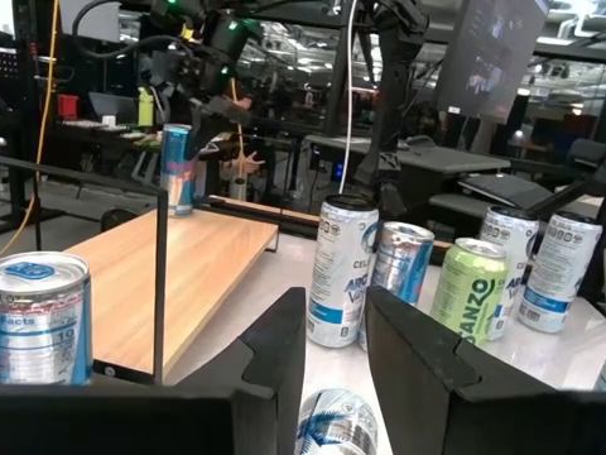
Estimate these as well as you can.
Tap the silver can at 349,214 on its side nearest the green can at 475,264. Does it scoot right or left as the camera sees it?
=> Left.
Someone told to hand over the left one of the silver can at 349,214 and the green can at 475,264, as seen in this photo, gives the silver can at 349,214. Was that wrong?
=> No.
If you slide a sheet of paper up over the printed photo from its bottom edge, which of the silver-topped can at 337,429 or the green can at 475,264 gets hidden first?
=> The silver-topped can.
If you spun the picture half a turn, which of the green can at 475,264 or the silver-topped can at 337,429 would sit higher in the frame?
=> The silver-topped can.
